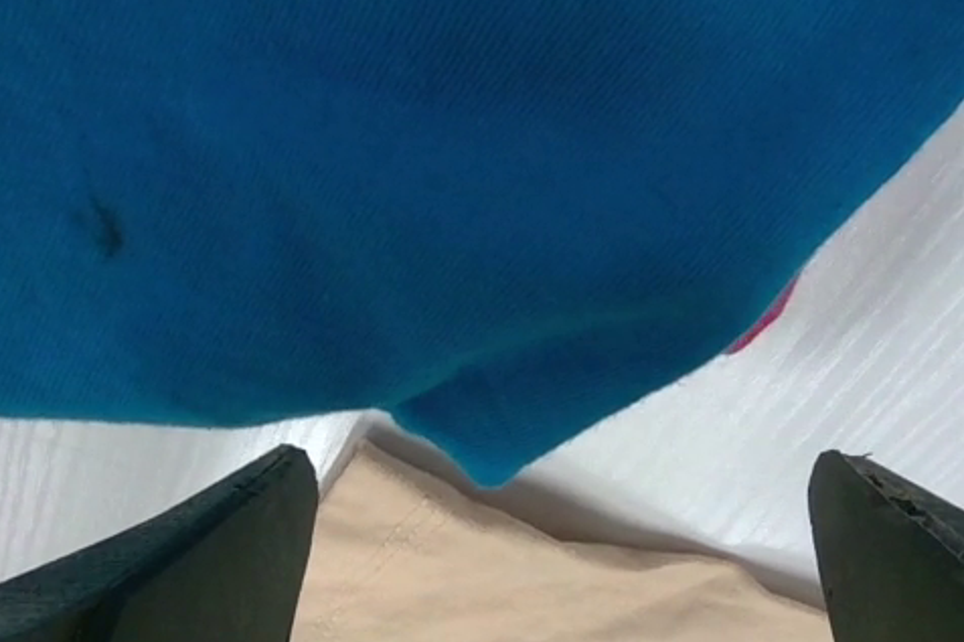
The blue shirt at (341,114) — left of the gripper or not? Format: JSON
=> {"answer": true}
